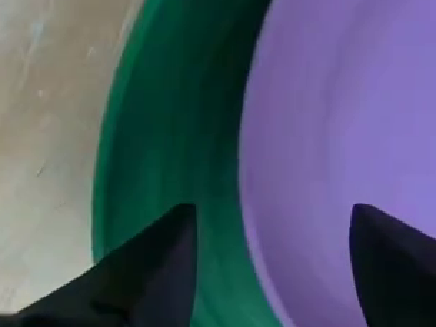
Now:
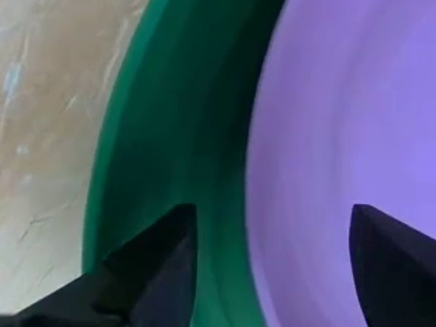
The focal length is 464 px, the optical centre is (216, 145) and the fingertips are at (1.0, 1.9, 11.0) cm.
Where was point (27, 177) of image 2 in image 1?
[46, 119]
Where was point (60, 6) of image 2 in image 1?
out of view
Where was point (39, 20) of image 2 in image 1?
out of view
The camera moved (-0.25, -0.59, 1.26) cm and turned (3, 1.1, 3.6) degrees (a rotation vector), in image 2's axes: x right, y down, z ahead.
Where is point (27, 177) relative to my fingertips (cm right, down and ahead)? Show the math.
In image 1: (46, 119)
Lens distortion: small
With the camera's turn undone = (46, 119) rotated by (-3, -1.1, -3.6) degrees = (35, 154)
Parallax in y = 154 - 177 = -23 px
Pixels from centre = 154 - 145 = 9 px
Depth = (focal length * move down - pixels from centre * move ahead) / parallax = (464 * (-0.59) - 9 * 1.26) / (-23) = (-273.76 - 11.34) / (-23) = -285.1 / (-23) = 12.4 cm
Right of the camera = (x - centre x) * depth / focal length = (27 - 216) * 12.4 / 464 = -5.1 cm
Down from the camera = (y - centre y) * depth / focal length = (177 - 145) * 12.4 / 464 = 0.9 cm
From the fingertips = (right, down, depth) - fingertips = (-5.1, 0.9, 12.4) - (1.0, 1.9, 11.0) = (-6.1, -1.0, 1.4) cm
Between the fingers? no
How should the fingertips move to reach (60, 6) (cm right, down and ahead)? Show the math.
In image 1: out of view, so can't triangulate
Depth by eye: about 11.4 cm
Right of the camera = (x - centre x) * depth / focal length = (60 - 216) * 11.4 / 464 = -3.8 cm
Down from the camera = (y - centre y) * depth / focal length = (6 - 145) * 11.4 / 464 = -3.4 cm
From the fingertips = (right, down, depth) - fingertips = (-3.8, -3.4, 11.4) - (1.0, 1.9, 11.0) = (-4.8, -5.3, 0.4) cm
Between the fingers? no
